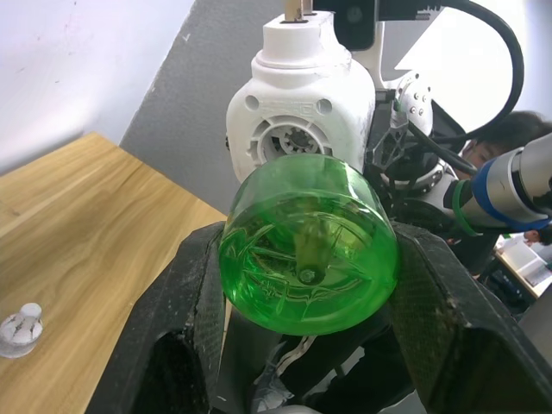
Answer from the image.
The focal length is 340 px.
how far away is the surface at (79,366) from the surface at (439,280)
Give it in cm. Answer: Around 28.3 cm.
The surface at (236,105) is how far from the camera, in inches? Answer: Around 4.9 in.
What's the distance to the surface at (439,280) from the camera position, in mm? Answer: Around 65 mm.
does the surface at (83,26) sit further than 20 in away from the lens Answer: No.
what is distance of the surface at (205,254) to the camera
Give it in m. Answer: Around 0.078 m.
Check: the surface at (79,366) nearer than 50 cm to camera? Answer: Yes.
